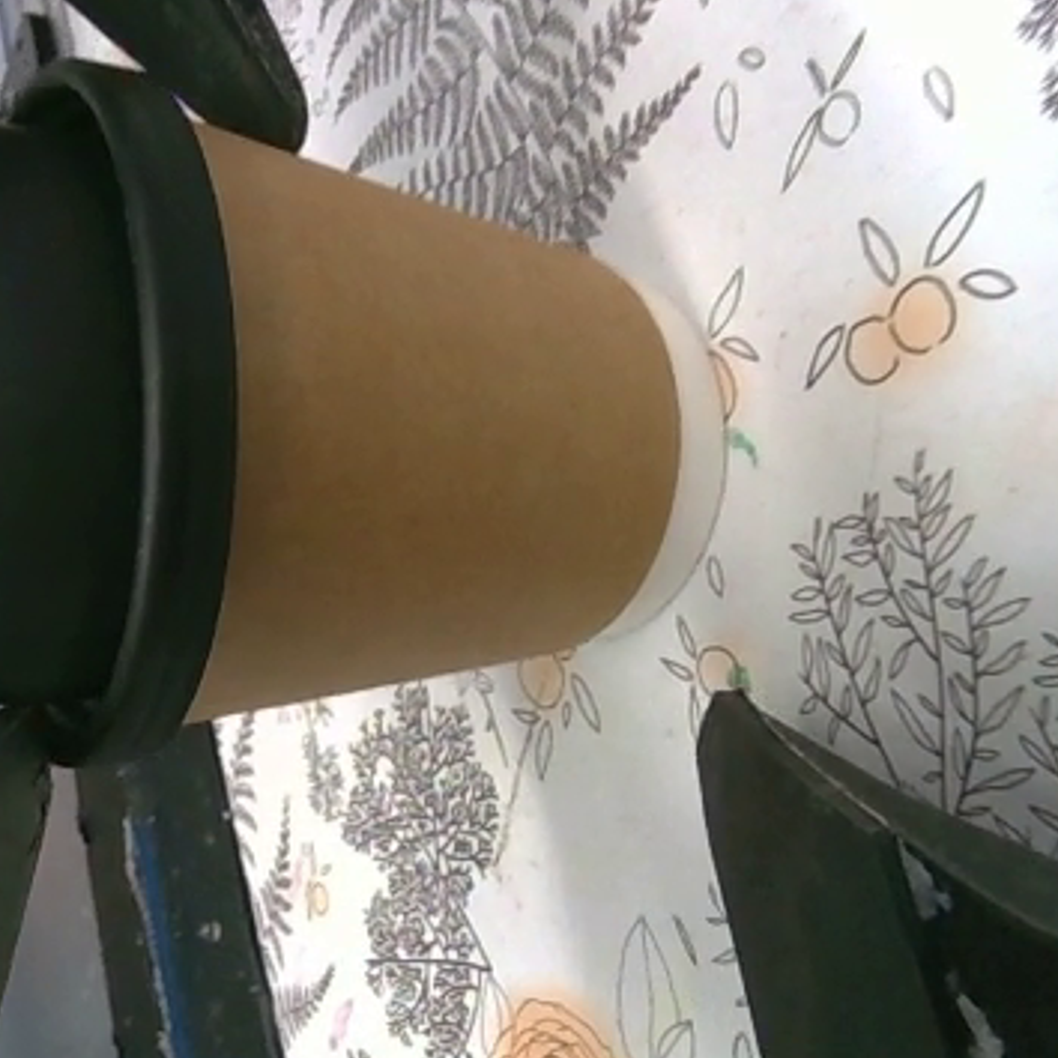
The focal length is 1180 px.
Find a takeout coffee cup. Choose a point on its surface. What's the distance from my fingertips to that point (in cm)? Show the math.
Where the fingertips would meet: pixel (375, 729), depth ≈ 14.9 cm
Takeout coffee cup: pixel (303, 431), depth ≈ 12.5 cm
Ahead = object depth − fingertip depth = 12.5 − 14.9 = -2.4 cm
Right of the fingertips ≈ -0.8 cm
Down from the fingertips ≈ -3.5 cm
Total distance = √(ahead² + right² + down²) = √((-2.4)² + (-0.8)² + (-3.5)²) = 4.3 cm
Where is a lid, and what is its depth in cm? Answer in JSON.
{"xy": [64, 521], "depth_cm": 12.0}
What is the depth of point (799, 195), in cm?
16.4
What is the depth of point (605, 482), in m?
0.163
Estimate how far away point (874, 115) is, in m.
0.154
